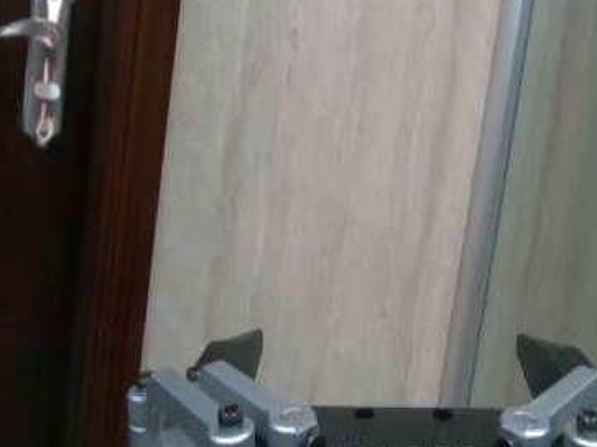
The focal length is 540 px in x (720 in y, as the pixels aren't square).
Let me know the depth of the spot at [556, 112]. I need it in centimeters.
71.1 cm
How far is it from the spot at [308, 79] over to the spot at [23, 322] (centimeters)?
40.0 cm
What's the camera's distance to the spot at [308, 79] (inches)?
26.5 in
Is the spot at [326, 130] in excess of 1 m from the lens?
no
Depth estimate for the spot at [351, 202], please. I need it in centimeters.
73.0 cm
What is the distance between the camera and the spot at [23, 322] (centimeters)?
67.8 cm
